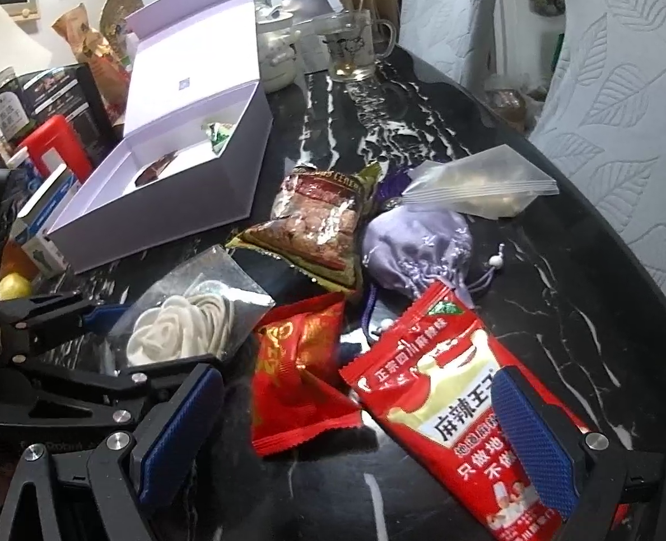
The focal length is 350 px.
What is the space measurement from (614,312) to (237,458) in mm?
204

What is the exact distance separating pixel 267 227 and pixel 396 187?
0.102 meters

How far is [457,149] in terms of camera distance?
0.885 ft

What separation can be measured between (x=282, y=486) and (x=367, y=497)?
37mm

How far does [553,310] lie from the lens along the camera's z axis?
14.9 centimetres

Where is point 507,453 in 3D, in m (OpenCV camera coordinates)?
(0.061, 0.066, 0.099)

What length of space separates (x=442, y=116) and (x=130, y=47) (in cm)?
68.3

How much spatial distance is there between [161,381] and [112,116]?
56.0cm

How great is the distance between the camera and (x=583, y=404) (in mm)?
114

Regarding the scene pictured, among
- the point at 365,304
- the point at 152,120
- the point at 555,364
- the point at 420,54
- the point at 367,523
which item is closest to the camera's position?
the point at 367,523

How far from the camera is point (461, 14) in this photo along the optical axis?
50.7cm

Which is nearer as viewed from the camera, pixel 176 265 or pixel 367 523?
pixel 367 523

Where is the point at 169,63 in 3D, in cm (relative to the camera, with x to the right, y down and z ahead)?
(-25.4, -31.0, 41.2)

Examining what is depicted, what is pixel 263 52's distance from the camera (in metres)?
0.450

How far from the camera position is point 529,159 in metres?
0.241

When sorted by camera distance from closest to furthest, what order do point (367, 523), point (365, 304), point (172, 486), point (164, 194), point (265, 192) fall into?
point (172, 486), point (367, 523), point (365, 304), point (164, 194), point (265, 192)

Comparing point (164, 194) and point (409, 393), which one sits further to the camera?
point (164, 194)

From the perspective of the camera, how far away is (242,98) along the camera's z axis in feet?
1.300

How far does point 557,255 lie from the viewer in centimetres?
17.1

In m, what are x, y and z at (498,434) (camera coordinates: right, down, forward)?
(0.059, 0.060, 0.104)

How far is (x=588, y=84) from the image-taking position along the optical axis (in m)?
0.351

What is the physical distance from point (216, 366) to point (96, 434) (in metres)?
0.075
